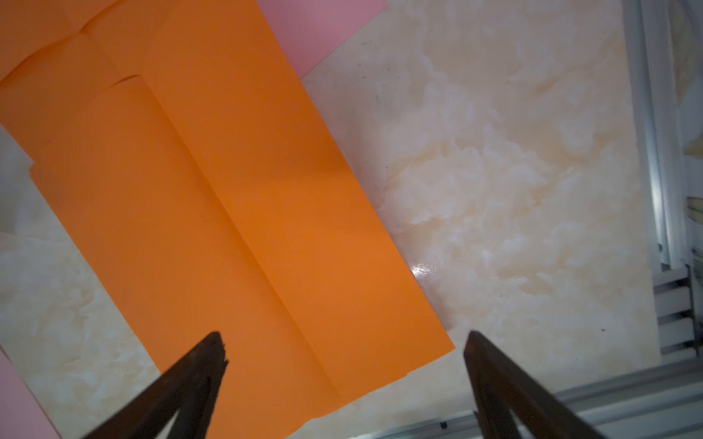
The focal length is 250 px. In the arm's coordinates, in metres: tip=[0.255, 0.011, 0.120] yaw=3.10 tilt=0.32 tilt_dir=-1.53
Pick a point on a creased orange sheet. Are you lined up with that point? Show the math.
Creased orange sheet: at (201, 189)
Spot straight below the gripper: (349, 256)
Gap right in the image ~ -0.119 m
Gap up in the image ~ 0.051 m
Image right, in the arm's axes = (cos(yaw), sin(yaw)) = (cos(3.10), sin(3.10)) = (-0.999, 0.042)
Image up, in the arm's axes = (-sin(yaw), cos(yaw)) = (-0.042, -0.999)
Move = gap right * image right + gap up * image up = -0.119 * (-0.999, 0.042) + 0.051 * (-0.042, -0.999) = (0.117, -0.056) m
Goal = tip + move = (0.255, 0.011) + (0.117, -0.056) = (0.372, -0.045) m
Length of the move = sqrt(0.117**2 + (-0.056)**2) = 0.130 m
Lined up (within 0.02 m)? 0.130 >= 0.02, so no
